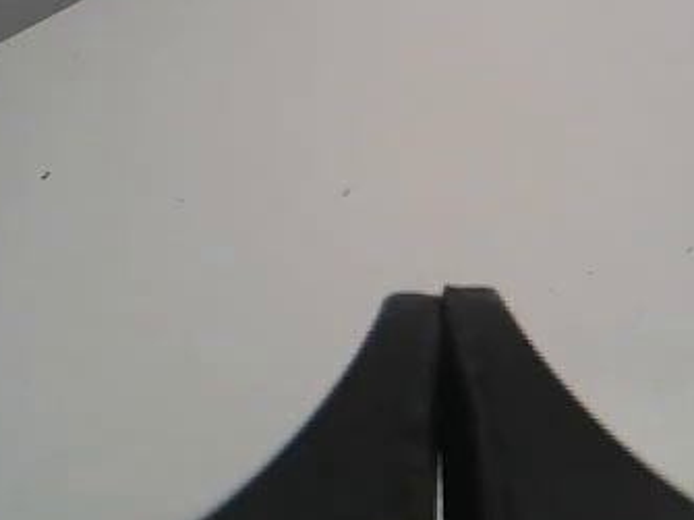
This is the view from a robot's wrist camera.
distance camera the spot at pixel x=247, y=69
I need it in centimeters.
approx. 50.2cm
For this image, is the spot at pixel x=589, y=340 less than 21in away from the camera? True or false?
true
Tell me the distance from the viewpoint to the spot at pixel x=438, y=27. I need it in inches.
approx. 17.8in
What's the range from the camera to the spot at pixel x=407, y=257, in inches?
approx. 14.4in
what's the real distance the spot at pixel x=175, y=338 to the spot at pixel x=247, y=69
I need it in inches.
approx. 6.3in
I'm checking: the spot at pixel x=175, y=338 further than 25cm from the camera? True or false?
true
